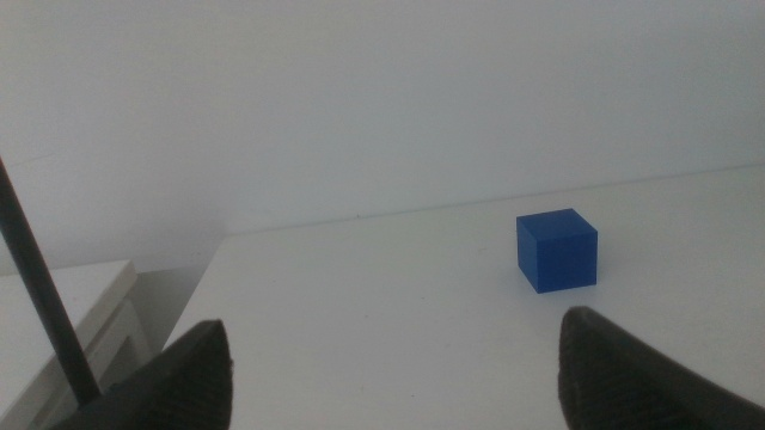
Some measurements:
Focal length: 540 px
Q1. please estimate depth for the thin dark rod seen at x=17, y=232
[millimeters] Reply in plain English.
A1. The camera sees the thin dark rod seen at x=17, y=232 at a depth of 362 mm.

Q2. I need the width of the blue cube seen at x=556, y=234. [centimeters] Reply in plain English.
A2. Measured across, the blue cube seen at x=556, y=234 comes to 6.5 cm.

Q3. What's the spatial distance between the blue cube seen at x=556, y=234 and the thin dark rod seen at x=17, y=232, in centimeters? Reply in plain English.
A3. Taking depth into account, the blue cube seen at x=556, y=234 and the thin dark rod seen at x=17, y=232 are 38.5 cm apart.

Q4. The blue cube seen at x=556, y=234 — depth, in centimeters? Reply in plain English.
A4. The blue cube seen at x=556, y=234 has a depth from the camera of 42.6 cm.

